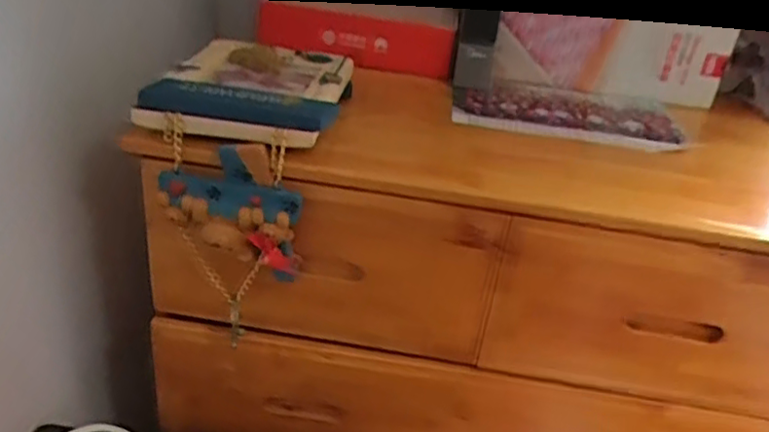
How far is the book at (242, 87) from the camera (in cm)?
70.2
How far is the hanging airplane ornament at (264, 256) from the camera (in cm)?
65.6
